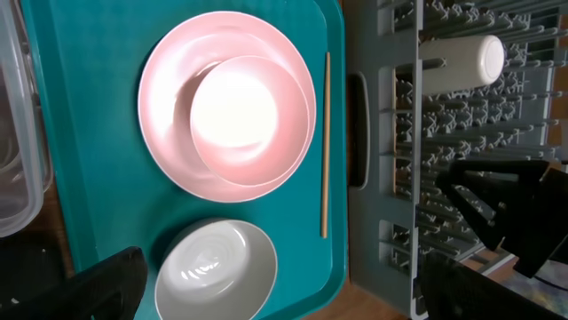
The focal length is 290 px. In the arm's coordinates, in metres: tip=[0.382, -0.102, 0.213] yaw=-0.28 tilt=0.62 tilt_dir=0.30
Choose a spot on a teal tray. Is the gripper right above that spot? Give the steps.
Teal tray: pixel (95, 36)
Spot straight below the gripper: (172, 172)
Error right in the picture ~ -0.054 m
Error up in the picture ~ 0.115 m
Picture right, in the arm's axes = (cos(yaw), sin(yaw)) = (cos(-0.28), sin(-0.28)) = (0.961, -0.276)
Picture up, in the arm's axes = (-sin(yaw), cos(yaw)) = (0.276, 0.961)
Move = error right * picture right + error up * picture up = -0.054 * (0.961, -0.276) + 0.115 * (0.276, 0.961) = (-0.020, 0.125) m
Goal = tip + move = (0.382, -0.102) + (-0.020, 0.125) = (0.362, 0.023) m
Distance to move = sqrt((-0.020)**2 + 0.125**2) = 0.127 m
Lined up (within 0.02 m)? 0.127 >= 0.02, so no
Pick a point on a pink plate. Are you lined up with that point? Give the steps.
Pink plate: pixel (219, 36)
Spot straight below the gripper: (172, 172)
Error right in the picture ~ 0.050 m
Error up in the picture ~ 0.129 m
Picture right, in the arm's axes = (cos(yaw), sin(yaw)) = (cos(-0.28), sin(-0.28)) = (0.961, -0.276)
Picture up, in the arm's axes = (-sin(yaw), cos(yaw)) = (0.276, 0.961)
Move = error right * picture right + error up * picture up = 0.050 * (0.961, -0.276) + 0.129 * (0.276, 0.961) = (0.084, 0.110) m
Goal = tip + move = (0.382, -0.102) + (0.084, 0.110) = (0.466, 0.008) m
Distance to move = sqrt(0.084**2 + 0.110**2) = 0.138 m
Lined up (within 0.02 m)? 0.138 >= 0.02, so no
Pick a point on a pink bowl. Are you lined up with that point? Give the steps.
Pink bowl: pixel (249, 116)
Spot straight below the gripper: (172, 172)
Error right in the picture ~ 0.083 m
Error up in the picture ~ 0.052 m
Picture right, in the arm's axes = (cos(yaw), sin(yaw)) = (cos(-0.28), sin(-0.28)) = (0.961, -0.276)
Picture up, in the arm's axes = (-sin(yaw), cos(yaw)) = (0.276, 0.961)
Move = error right * picture right + error up * picture up = 0.083 * (0.961, -0.276) + 0.052 * (0.276, 0.961) = (0.094, 0.027) m
Goal = tip + move = (0.382, -0.102) + (0.094, 0.027) = (0.476, -0.075) m
Distance to move = sqrt(0.094**2 + 0.027**2) = 0.098 m
Lined up (within 0.02 m)? 0.098 >= 0.02, so no
